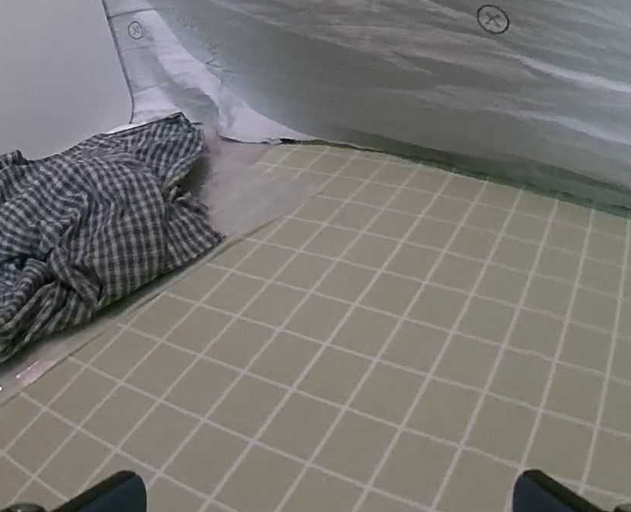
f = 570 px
distance from camera to point (16, 484) - 33.4 cm.
sensor-to-point (467, 484) distance - 31.2 cm.
extra camera distance point (56, 141) compared to point (395, 244) - 22.9 cm.
far object point (216, 359) vs point (379, 90) - Point (379, 90).
depth to point (396, 382) - 38.2 cm.
distance from point (379, 90) to point (467, 484) - 41.4 cm.
